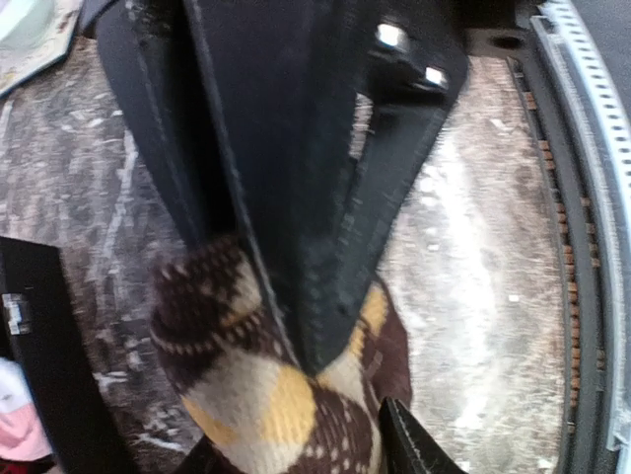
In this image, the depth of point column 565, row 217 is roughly 207 mm.
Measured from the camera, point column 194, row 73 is 48 mm away.
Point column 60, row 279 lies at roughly 243 mm from the camera.
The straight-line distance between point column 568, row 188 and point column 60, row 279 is 431 mm.
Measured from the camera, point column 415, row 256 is 219 mm away.
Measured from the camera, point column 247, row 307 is 52 mm away.
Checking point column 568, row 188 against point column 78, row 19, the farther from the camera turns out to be point column 78, row 19.
